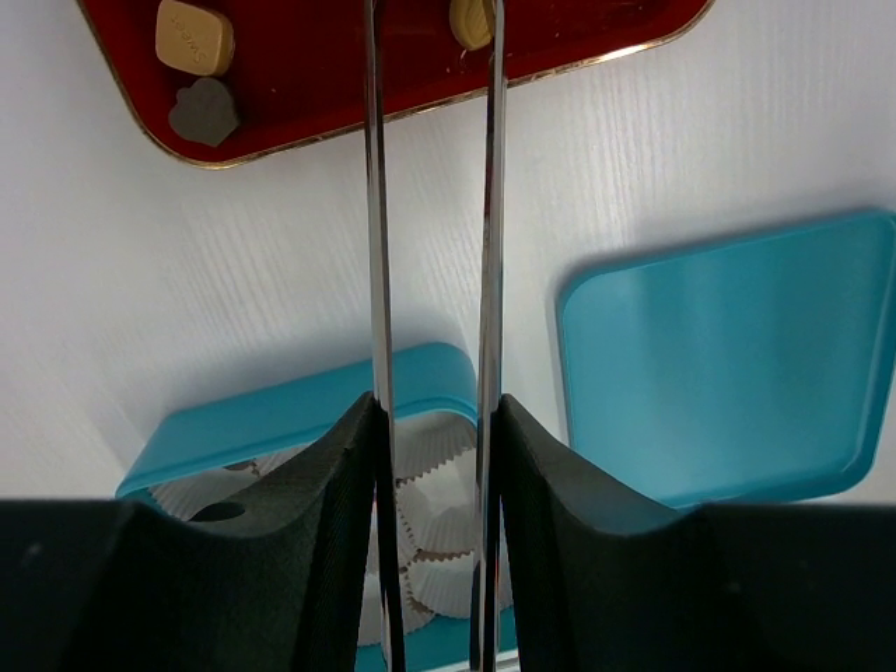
Prompt: Gripper's leading side when heading for the blue lid located at 730,367, camera view: left or right?
A. right B. left
Response: A

Prompt: From the camera's view, to which side is the gripper displaced from the blue lid located at 730,367, right or left?
A. right B. left
Response: B

Prompt: Drag the red tray located at 294,77 horizontally toward the nearest side edge of the frame. Which of its sides is at the front, right or left?
A. right B. left
Response: B

Prompt: Panning which way, right or left, would be a mistake if you want the red tray located at 294,77 centred in the shot?
A. left B. right
Response: B

